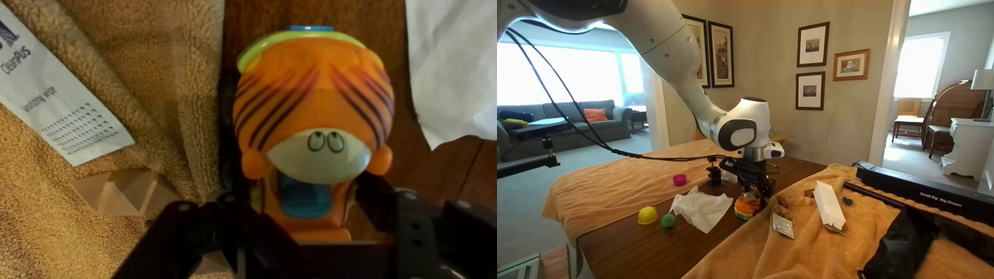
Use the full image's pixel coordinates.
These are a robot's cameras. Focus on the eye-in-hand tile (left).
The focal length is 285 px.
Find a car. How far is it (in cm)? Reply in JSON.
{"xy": [313, 112], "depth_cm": 11.3}
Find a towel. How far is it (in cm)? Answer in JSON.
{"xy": [194, 58], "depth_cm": 12.9}
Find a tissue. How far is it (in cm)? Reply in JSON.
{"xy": [454, 66], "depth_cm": 16.9}
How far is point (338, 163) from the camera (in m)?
0.116
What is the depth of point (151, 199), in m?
0.161
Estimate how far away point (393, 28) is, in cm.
16.0
